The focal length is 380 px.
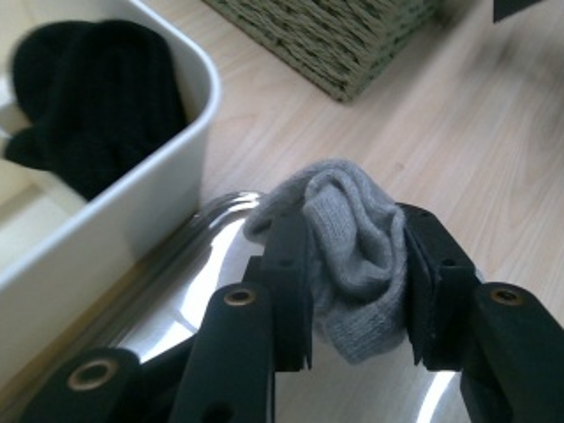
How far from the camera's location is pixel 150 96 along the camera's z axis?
0.439ft

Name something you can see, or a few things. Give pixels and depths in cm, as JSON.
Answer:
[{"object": "grey knitted sock", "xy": [351, 256], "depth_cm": 9.0}]

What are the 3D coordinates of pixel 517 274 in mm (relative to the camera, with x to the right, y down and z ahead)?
(141, 38, 216)

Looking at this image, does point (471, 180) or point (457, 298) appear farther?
point (471, 180)

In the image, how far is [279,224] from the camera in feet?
0.300

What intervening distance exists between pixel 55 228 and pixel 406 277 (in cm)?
15.6

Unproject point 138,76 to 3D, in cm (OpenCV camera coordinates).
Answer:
(-4.9, -4.7, 13.6)

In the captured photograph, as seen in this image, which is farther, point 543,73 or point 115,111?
point 543,73

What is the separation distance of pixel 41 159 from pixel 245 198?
94mm

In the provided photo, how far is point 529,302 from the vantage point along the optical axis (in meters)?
0.061

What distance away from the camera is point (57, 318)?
14.3 cm

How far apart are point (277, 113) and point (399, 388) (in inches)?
6.41

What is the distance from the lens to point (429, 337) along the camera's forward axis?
71mm

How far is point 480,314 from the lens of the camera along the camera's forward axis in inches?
2.44

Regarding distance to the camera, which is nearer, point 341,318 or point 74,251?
point 341,318

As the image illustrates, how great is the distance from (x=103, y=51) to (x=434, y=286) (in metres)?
0.132

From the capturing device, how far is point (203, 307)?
0.175 metres

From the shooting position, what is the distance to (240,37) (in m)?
0.248
